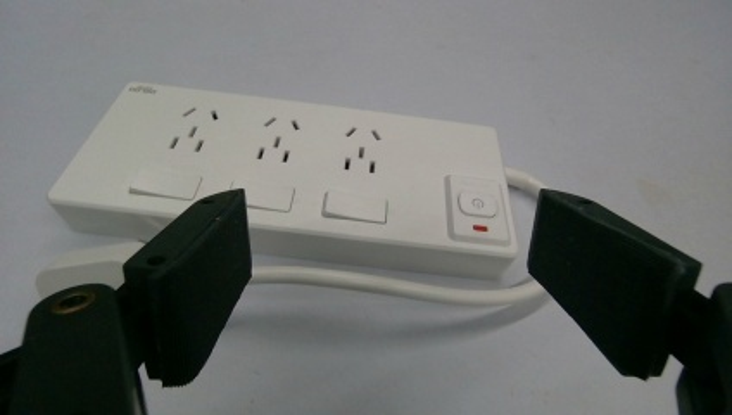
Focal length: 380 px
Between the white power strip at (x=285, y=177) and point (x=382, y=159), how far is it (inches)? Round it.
~2 in
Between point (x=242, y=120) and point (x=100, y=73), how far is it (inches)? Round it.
~5 in
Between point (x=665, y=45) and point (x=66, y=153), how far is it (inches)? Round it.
~19 in
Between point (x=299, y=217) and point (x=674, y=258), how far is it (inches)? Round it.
~5 in
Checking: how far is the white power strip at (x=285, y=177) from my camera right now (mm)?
~183 mm
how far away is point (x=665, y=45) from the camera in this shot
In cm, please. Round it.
~34 cm
